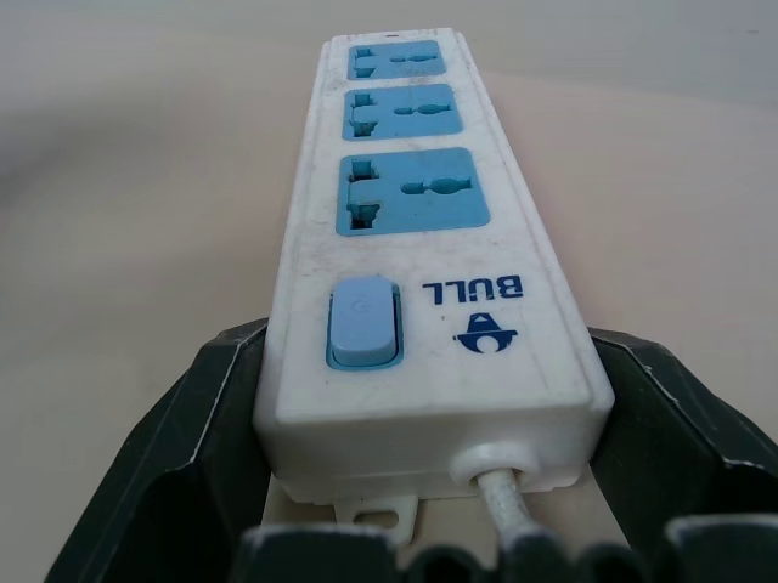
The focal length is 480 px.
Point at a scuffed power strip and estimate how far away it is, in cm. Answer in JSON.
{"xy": [433, 363], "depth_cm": 7.6}
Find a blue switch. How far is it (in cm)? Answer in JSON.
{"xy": [362, 322], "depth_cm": 7.7}
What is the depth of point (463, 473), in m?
0.08
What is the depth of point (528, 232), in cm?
9.6
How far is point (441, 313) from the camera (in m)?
0.08
